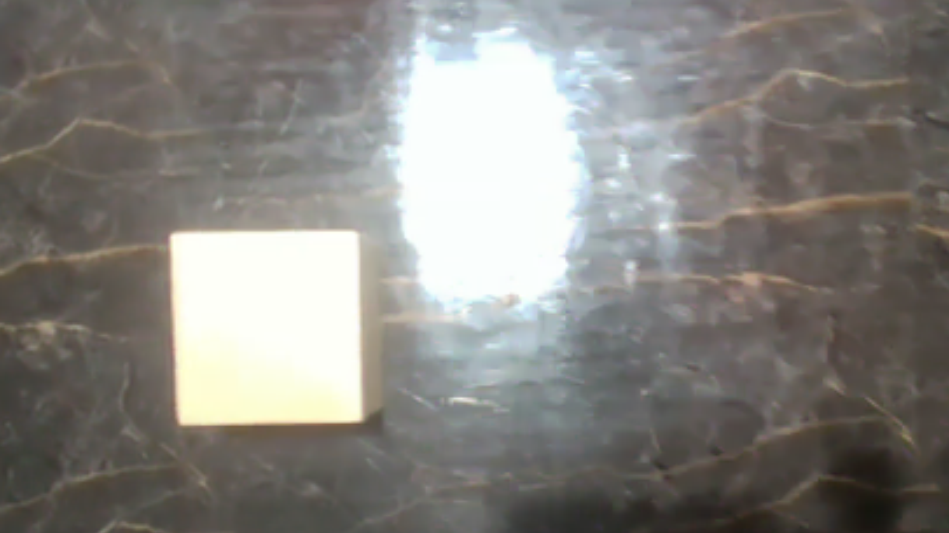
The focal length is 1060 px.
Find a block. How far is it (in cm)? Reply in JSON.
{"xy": [274, 291], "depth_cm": 32.8}
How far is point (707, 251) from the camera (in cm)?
38.8
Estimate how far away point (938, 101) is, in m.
0.387
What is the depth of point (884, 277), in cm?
38.8
